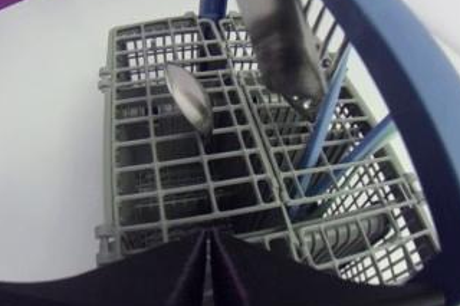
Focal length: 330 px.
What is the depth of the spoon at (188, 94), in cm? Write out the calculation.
Physical size: about 3.3 cm
Edge pixels: (167, 63), (210, 127)
Size in pixels = sqrt((210 - 167)^2 + (127 - 63)^2) = 77 px
Distance = focal length * physical size / size in pixels = 330 * 3.3 / 77 = 14.1 cm
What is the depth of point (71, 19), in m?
0.44
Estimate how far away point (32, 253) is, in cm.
22.8
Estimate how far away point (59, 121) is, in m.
0.31
